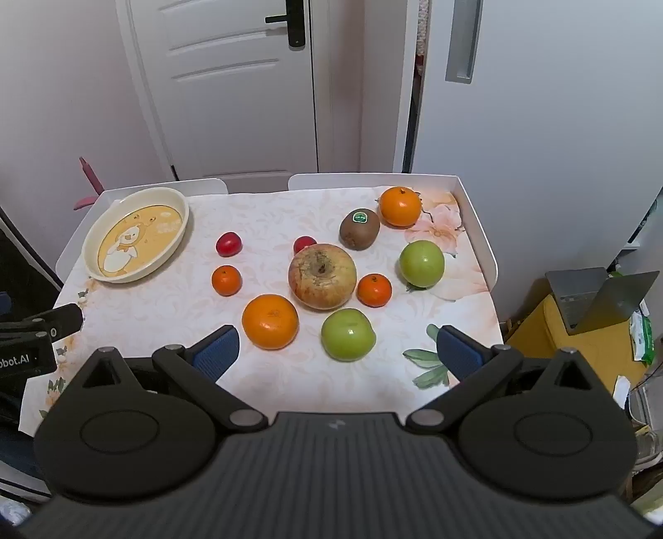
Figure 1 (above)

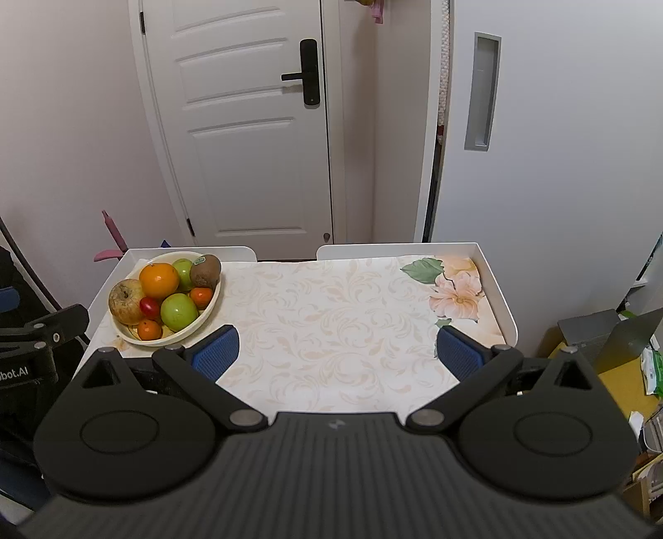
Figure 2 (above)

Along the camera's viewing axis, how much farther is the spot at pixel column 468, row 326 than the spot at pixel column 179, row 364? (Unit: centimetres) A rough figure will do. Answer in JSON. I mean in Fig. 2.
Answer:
{"estimate_cm": 33}
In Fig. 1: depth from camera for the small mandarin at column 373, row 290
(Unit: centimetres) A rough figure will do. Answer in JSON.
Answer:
{"estimate_cm": 34}
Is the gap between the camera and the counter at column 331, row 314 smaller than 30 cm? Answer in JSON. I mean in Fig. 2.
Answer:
{"estimate": false}
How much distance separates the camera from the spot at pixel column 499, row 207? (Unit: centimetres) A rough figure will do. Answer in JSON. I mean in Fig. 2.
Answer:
{"estimate_cm": 53}
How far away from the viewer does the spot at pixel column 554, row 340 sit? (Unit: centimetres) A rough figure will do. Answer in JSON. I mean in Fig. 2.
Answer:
{"estimate_cm": 85}
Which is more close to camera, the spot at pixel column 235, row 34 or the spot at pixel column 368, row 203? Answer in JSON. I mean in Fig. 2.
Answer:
{"estimate": "spot at pixel column 235, row 34"}
